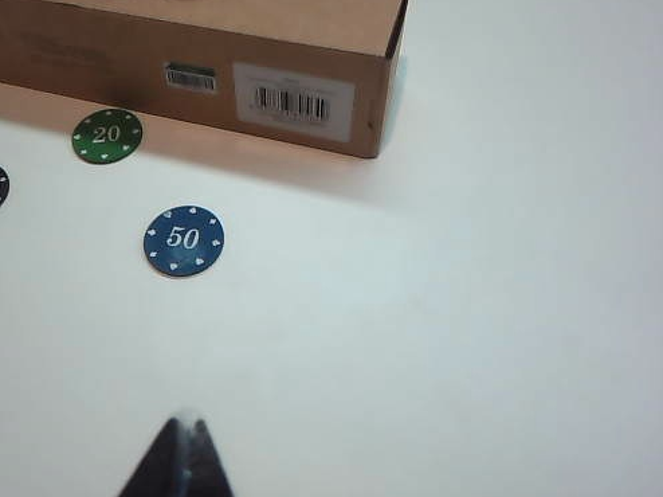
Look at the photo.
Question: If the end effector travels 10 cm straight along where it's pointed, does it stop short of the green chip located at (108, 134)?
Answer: yes

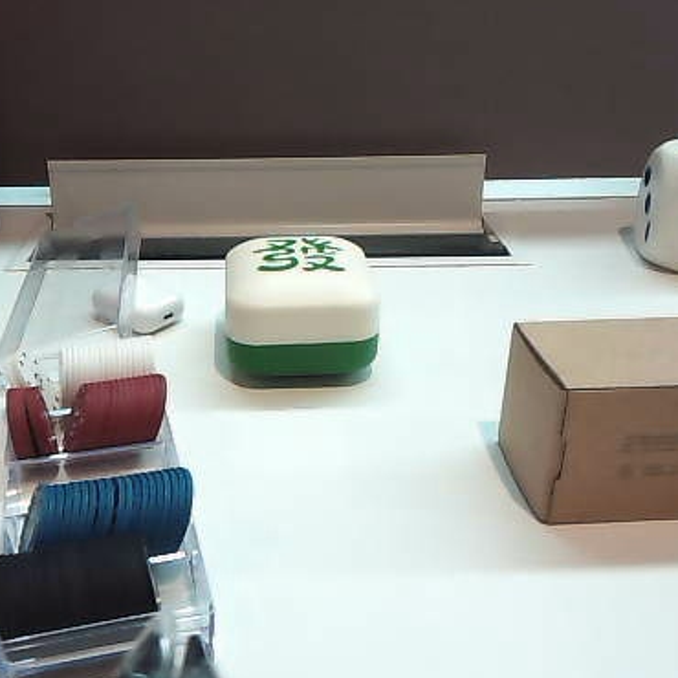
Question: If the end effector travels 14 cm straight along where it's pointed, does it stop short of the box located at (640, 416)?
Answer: yes

